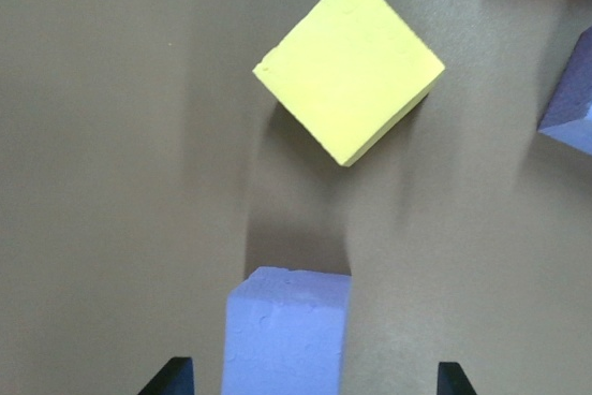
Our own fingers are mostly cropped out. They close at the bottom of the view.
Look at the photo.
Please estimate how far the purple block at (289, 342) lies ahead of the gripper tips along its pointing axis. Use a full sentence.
Along the gripper's pointing direction, the purple block at (289, 342) lies ahead of the fingertips by 3.8 cm.
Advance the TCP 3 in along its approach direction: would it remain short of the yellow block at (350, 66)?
No.
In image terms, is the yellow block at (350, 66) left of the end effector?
No.
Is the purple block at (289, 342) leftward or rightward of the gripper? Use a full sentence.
Horizontally, the purple block at (289, 342) is offset from the gripper to the left.
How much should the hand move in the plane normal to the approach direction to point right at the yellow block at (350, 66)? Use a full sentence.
To center the yellow block at (350, 66) on the tool axis, the gripper moves 1.4 cm to the right and 13.1 cm up.
